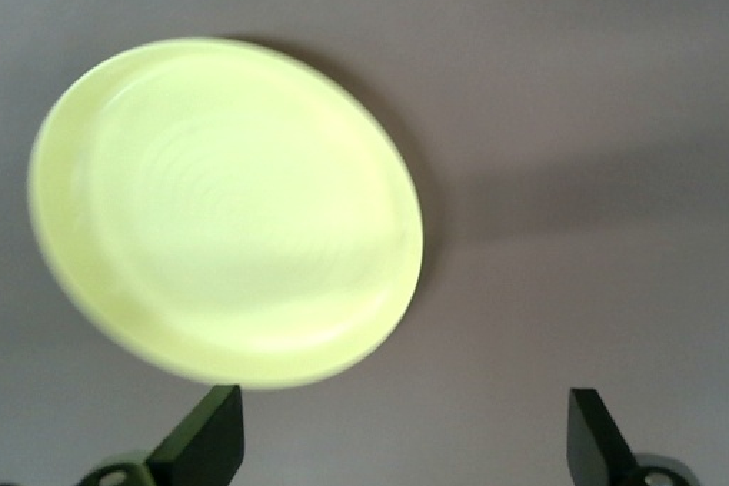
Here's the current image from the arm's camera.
Prompt: Would the yellow plate go between two walls 11 inches apart? Yes or no?
Response: yes

